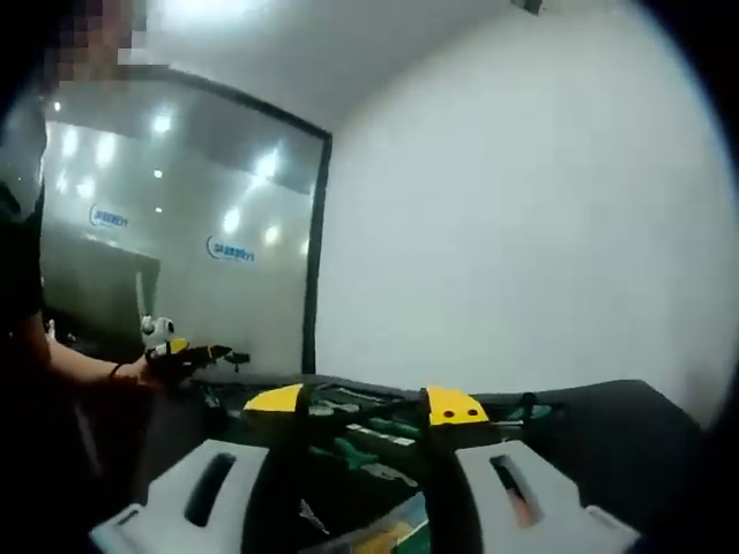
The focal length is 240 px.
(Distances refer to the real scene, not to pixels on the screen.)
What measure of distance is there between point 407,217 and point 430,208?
104mm

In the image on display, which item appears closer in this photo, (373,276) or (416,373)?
(416,373)

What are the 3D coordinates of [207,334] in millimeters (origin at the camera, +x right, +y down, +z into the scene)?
(-668, 245, 838)

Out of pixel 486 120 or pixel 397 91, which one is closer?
pixel 486 120

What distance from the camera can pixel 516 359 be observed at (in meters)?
0.493

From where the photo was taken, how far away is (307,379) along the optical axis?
85.9cm

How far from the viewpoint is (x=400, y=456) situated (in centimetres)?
18.4

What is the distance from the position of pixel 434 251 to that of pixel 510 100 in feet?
2.076

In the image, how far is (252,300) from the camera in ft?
3.325

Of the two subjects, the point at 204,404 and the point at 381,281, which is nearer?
the point at 204,404

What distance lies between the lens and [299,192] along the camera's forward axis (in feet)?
4.276

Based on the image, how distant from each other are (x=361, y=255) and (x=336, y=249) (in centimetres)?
20.1

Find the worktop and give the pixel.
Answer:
[624,439]

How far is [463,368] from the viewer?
0.595 metres

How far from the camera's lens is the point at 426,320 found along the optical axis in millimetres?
722

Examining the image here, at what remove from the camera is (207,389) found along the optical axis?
1.163ft

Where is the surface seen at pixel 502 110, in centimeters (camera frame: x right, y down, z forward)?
(47.0, -57.5, 60.5)

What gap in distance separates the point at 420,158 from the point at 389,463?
0.957 meters
